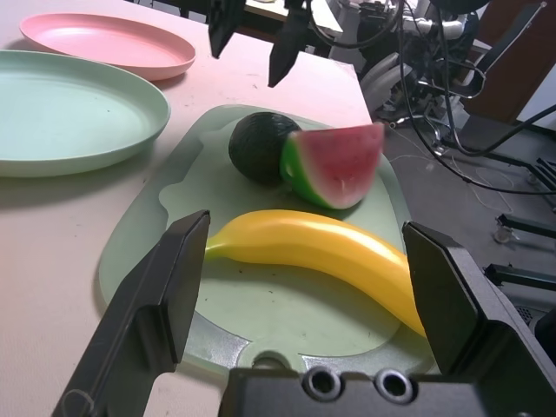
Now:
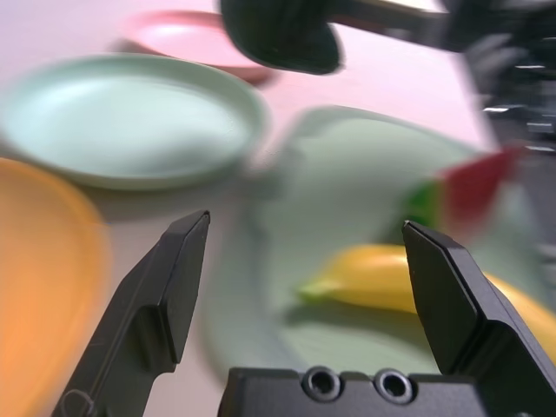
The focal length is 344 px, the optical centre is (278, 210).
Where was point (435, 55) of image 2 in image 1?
[333, 65]
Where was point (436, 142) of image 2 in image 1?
hidden
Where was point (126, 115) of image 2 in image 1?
[21, 109]
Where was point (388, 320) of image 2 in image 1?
[278, 273]
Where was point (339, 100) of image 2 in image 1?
[243, 100]
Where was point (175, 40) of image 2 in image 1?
[76, 41]
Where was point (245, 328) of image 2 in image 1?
hidden
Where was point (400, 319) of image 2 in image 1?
[287, 272]
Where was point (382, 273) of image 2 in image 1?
[268, 231]
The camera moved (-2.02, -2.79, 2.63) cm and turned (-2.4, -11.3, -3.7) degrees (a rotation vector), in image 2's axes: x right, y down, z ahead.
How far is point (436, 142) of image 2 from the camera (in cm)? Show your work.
Match in image 1: hidden, so can't triangulate
Depth by eye ≈ 35.5 cm
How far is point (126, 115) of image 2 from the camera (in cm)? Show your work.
Match in image 1: (21, 109)
Lens distortion: small
Without the rotation = (21, 109) rotated by (2.4, 11.3, 3.7) degrees = (118, 93)
Shift in y = 93 - 115 = -22 px
Pixels from centre = 93 - 210 = -117 px
Depth = (focal length · move down - pixels from centre · move ahead) / shift = (344 · (-2.79) - (-117) · 2.63) / (-22) = (-959.76 - (-307.71)) / (-22) = -652.05 / (-22) = 29.6 cm
